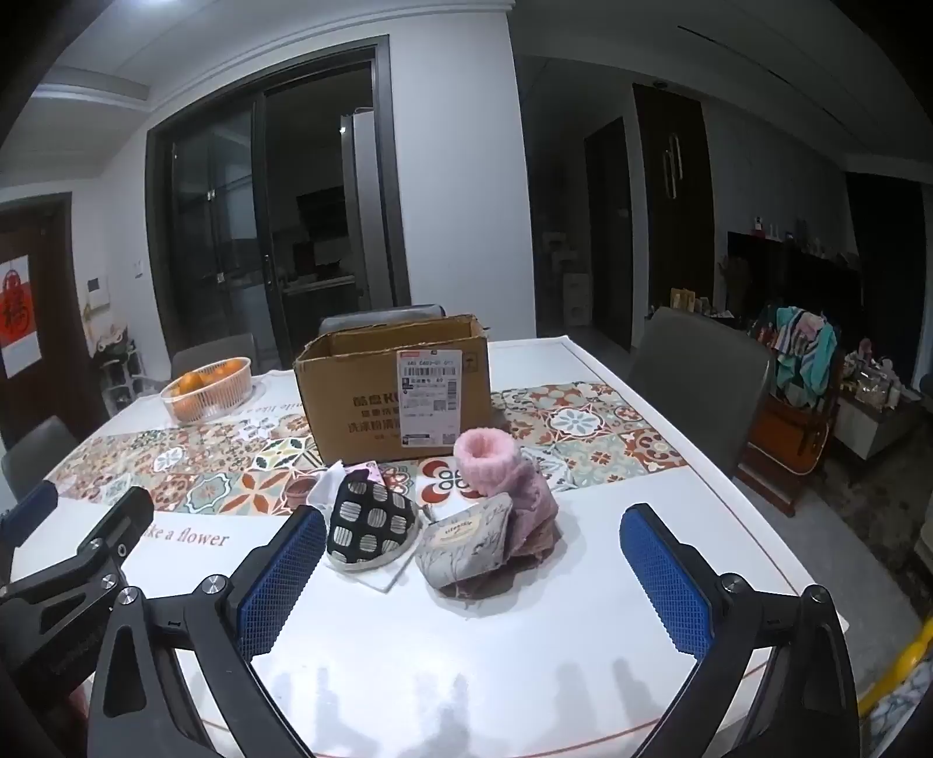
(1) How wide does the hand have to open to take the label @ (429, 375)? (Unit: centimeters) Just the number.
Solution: 7.2
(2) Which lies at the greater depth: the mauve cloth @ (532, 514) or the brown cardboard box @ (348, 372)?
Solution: brown cardboard box
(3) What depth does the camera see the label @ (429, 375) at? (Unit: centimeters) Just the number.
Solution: 40.5
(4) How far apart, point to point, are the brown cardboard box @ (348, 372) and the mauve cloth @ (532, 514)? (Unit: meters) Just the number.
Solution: 0.254
